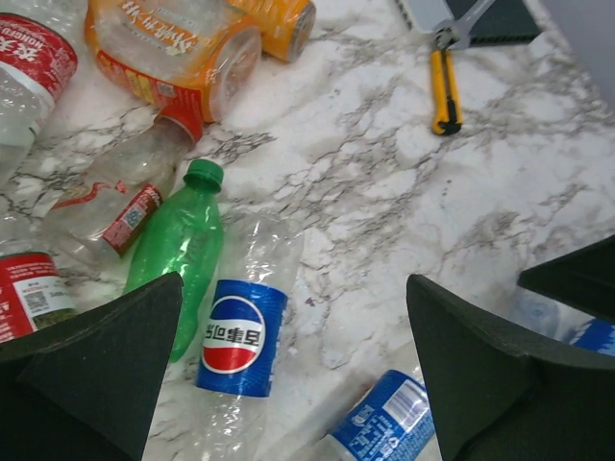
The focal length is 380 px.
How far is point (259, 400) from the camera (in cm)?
25.9
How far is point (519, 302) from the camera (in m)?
0.41
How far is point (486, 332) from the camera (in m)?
0.09
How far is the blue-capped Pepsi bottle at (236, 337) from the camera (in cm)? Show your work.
Actual size ≈ 5.4 cm
Edge pixels: (203, 330), (276, 346)
Size in pixels = √((276 − 203)² + (346 − 330)²) = 75 px
Distance = focal length × actual size ÷ size in pixels = 380 × 5.4 ÷ 75 = 27.4 cm
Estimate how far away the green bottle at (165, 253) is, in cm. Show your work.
Actual size ≈ 5.7 cm
Edge pixels: (137, 245), (215, 268)
Size in pixels = √((215 − 137)² + (268 − 245)²) = 81 px
Distance = focal length × actual size ÷ size in pixels = 380 × 5.7 ÷ 81 = 26.7 cm
